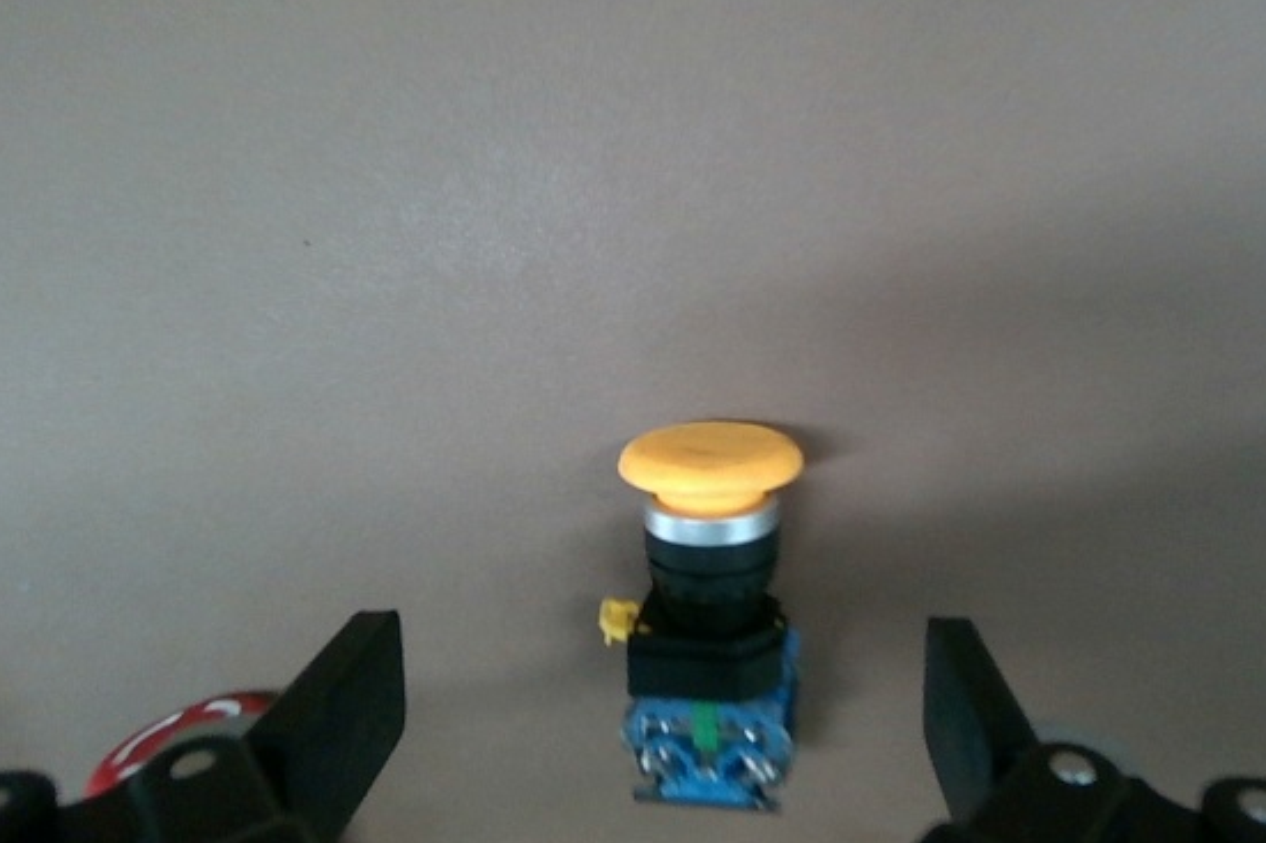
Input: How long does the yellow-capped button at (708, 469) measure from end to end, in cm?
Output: Approximately 3.9 centimeters.
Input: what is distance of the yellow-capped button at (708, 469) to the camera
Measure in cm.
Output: Approximately 18.5 centimeters.
